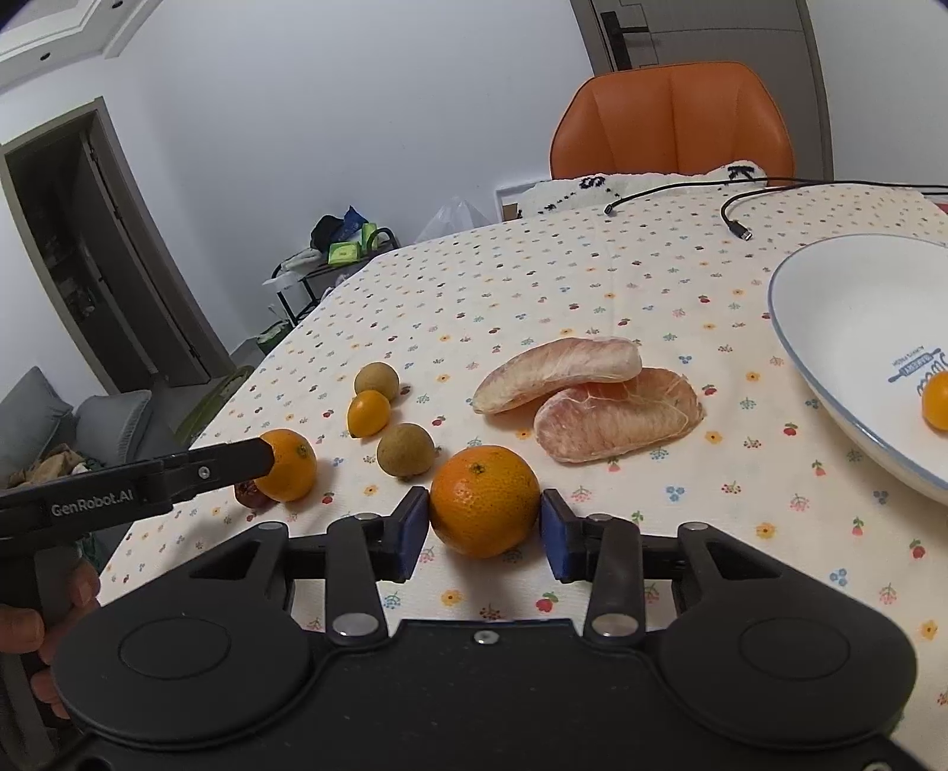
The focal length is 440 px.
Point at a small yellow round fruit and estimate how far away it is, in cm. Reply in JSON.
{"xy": [370, 410], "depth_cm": 24.4}
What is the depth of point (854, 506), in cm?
12.0
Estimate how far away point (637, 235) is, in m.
0.36
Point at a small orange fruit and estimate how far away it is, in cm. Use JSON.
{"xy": [485, 493], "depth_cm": 13.2}
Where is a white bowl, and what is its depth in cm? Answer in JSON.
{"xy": [857, 306], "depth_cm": 18.2}
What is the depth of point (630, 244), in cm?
35.2
